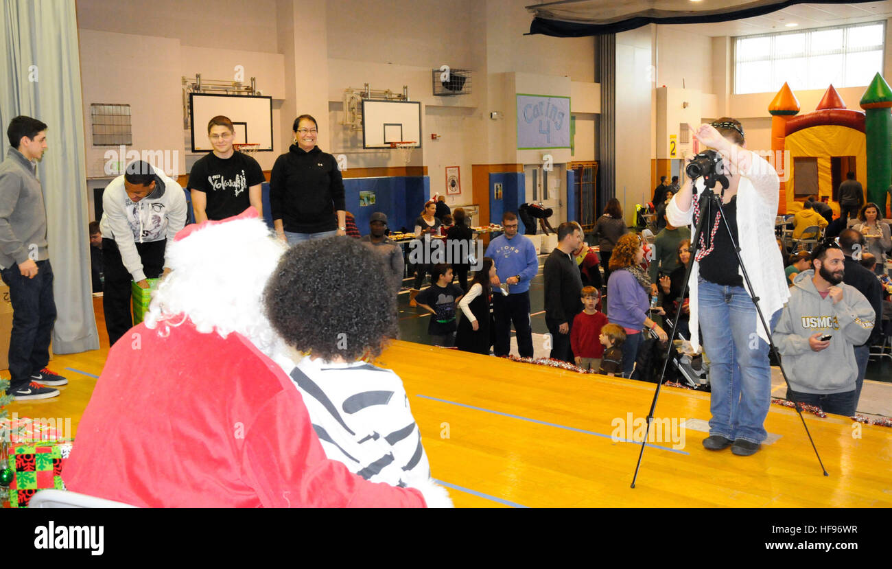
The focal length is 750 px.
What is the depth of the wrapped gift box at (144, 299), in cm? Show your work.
Opposite edges: (151, 278), (134, 325)
Physical size ~ 31.5 cm
Apparent size = sqrt((151 - 134)**2 + (325 - 278)**2) = 50 px
Distance = focal length * physical size / apparent size = 750 * 31.5 / 50 = 472.5 cm
